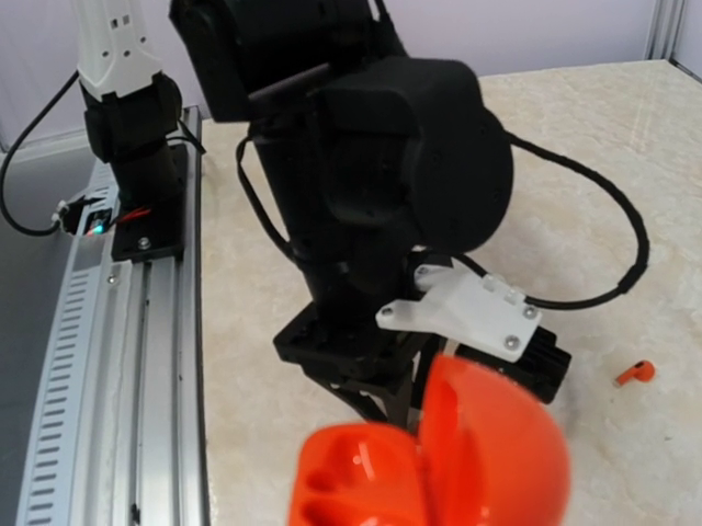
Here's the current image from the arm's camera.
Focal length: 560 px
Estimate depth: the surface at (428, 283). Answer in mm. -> 283 mm
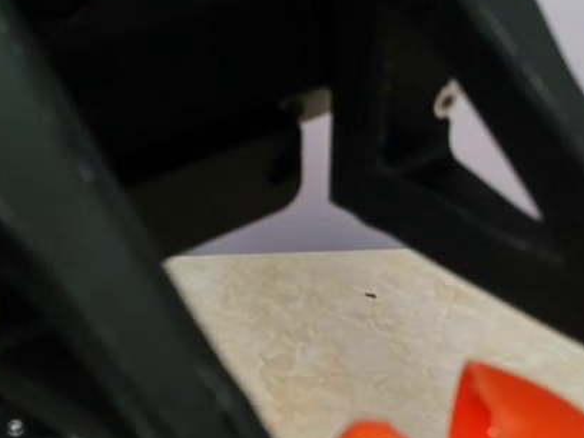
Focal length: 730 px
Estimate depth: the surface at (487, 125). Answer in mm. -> 99 mm
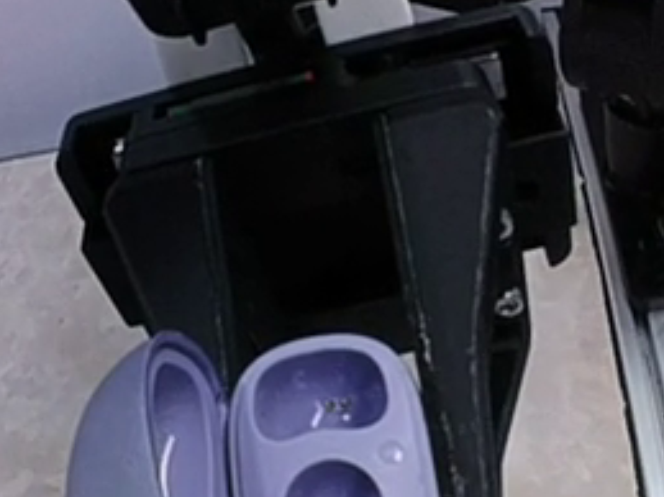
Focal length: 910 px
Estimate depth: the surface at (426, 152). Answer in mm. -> 151 mm
